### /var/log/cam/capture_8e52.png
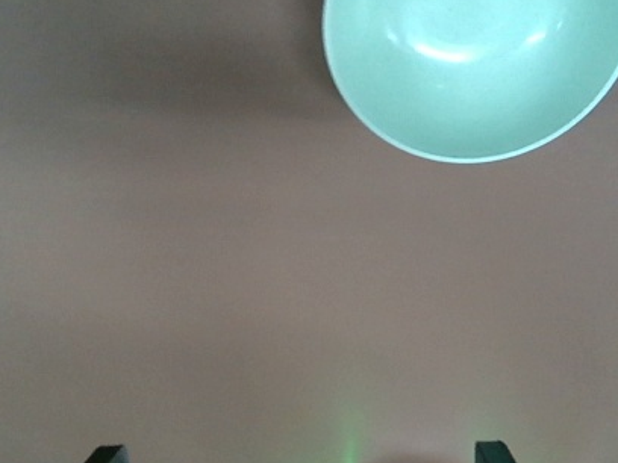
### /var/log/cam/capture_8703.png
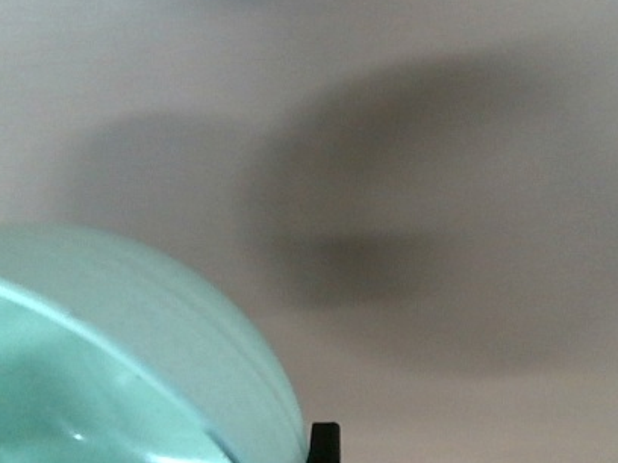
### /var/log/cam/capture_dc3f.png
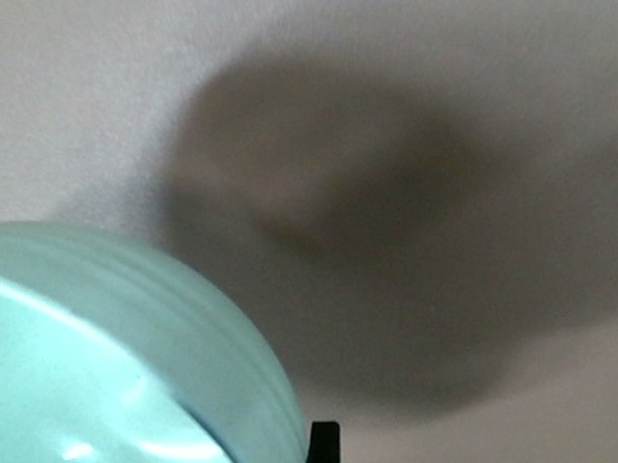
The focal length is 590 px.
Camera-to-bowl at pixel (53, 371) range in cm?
17.2
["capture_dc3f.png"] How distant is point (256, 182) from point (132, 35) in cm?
5.5
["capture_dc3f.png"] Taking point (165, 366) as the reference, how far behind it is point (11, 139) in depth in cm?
10.9
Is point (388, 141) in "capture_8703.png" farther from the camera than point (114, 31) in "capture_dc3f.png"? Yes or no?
Yes.
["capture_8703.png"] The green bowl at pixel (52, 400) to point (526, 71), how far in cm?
17.3
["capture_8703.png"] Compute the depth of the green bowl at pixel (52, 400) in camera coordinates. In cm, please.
17.1
